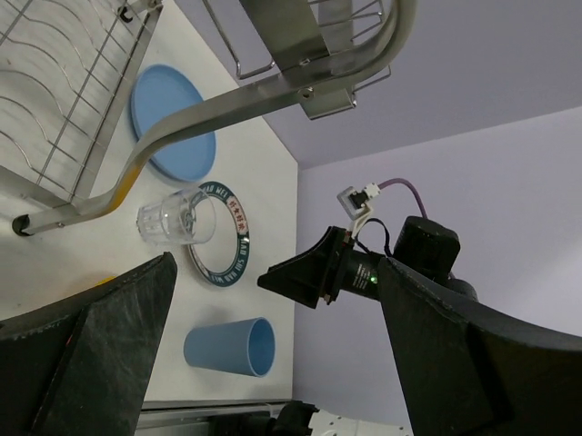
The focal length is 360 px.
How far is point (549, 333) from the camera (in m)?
0.071
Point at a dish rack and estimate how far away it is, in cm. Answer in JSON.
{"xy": [332, 49], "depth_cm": 18.7}
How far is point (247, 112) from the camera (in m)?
0.203
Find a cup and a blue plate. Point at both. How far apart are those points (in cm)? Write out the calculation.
Cup: at (239, 347), depth ~ 51.2 cm
Blue plate: at (162, 91), depth ~ 60.8 cm
Difference across the image ~ 43.1 cm
Depth difference = 60.8 - 51.2 = 9.6 cm
Straight-line distance = sqrt(difference across the image**2 + depth difference**2) = sqrt(43.1**2 + 9.6**2) = 44.2 cm
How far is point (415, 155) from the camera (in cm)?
106.3
